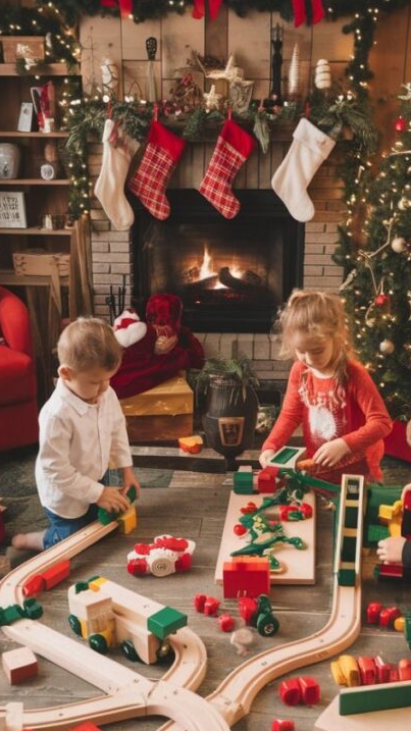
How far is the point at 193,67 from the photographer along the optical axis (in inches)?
163

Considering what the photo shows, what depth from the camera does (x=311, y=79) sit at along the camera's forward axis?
163 inches

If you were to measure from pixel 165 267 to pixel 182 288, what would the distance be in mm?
163

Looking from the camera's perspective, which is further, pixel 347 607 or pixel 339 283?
pixel 339 283

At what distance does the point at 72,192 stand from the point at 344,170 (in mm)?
1567

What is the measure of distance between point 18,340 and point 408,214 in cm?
196

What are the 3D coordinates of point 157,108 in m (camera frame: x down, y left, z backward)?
(-1.41, 0.26, -4.14)

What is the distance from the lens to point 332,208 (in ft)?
14.3

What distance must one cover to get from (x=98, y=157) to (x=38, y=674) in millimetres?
3348

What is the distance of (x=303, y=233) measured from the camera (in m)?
4.48

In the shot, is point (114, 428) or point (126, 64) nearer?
point (114, 428)

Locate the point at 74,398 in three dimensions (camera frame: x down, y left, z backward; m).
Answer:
(0.09, 0.38, -2.20)

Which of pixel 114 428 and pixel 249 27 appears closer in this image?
pixel 114 428

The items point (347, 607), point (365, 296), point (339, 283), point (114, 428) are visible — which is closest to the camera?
point (347, 607)

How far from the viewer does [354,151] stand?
13.8ft

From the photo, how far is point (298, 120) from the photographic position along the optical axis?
414 centimetres

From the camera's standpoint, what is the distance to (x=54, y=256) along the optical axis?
14.7 ft

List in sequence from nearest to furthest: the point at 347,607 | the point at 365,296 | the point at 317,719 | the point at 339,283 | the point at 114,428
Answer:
the point at 317,719 < the point at 347,607 < the point at 114,428 < the point at 365,296 < the point at 339,283

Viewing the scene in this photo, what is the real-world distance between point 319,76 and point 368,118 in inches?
13.6

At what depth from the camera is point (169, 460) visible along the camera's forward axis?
364 cm

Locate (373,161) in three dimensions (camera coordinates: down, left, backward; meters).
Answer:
(-1.21, -1.00, -4.43)

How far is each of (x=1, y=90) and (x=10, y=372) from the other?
2.10 m

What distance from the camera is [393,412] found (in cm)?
369
